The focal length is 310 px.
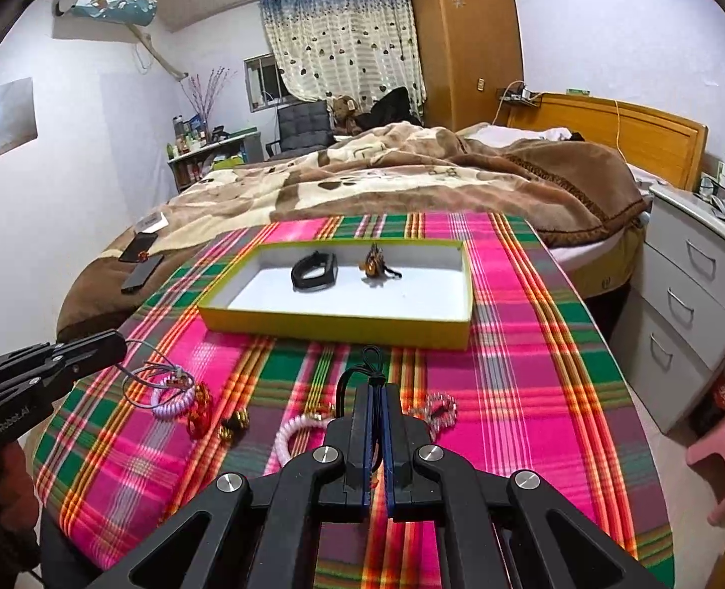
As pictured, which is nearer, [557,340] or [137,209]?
[557,340]

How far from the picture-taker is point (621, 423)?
0.16 meters

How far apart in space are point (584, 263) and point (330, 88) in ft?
8.29

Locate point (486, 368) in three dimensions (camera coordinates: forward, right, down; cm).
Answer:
(23.3, 10.1, 6.0)

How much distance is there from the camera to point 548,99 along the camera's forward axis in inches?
50.64

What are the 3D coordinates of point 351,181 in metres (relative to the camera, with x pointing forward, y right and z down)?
(0.939, -0.036, -0.362)

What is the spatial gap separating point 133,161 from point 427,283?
235.5 cm

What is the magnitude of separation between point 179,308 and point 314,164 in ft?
3.58

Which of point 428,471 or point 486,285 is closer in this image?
point 428,471

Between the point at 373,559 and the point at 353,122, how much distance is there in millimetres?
2663

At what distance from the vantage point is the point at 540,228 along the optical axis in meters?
0.62

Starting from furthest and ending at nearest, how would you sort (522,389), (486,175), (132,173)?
(132,173)
(486,175)
(522,389)

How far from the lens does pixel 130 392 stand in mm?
248

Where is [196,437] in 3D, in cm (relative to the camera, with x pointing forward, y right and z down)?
(20.4, -13.6, 11.3)

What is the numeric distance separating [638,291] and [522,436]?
820 mm

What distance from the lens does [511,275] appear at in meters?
0.34

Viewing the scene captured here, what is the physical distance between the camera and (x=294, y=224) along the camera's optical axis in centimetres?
56.4

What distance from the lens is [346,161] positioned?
1.30 meters

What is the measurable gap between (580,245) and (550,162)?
14.49 inches

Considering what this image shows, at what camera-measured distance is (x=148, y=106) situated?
5.500 ft

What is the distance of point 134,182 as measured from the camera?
1.66 metres

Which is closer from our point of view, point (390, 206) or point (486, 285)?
point (486, 285)

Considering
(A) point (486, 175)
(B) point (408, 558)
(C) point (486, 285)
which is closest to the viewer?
(B) point (408, 558)
